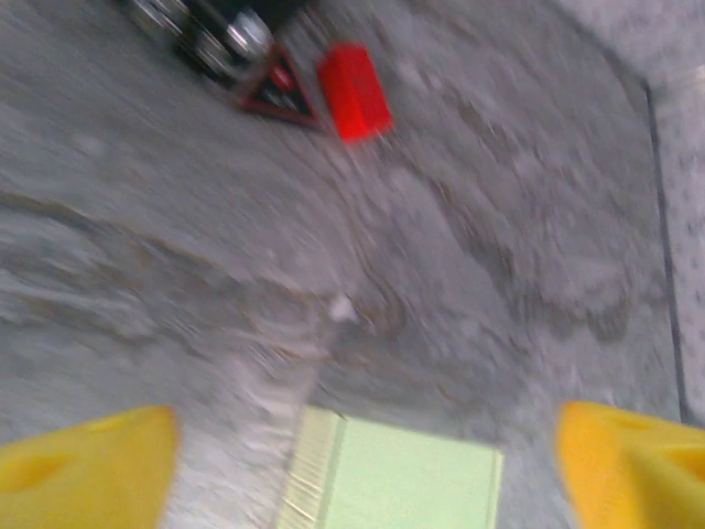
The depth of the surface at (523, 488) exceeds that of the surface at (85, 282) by 17.4 centimeters.
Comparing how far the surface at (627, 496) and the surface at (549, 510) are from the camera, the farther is the surface at (549, 510).
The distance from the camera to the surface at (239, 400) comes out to 25.4 centimeters.
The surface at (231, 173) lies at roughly 27.1 centimeters from the camera.
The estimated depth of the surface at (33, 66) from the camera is 21.7 centimeters.
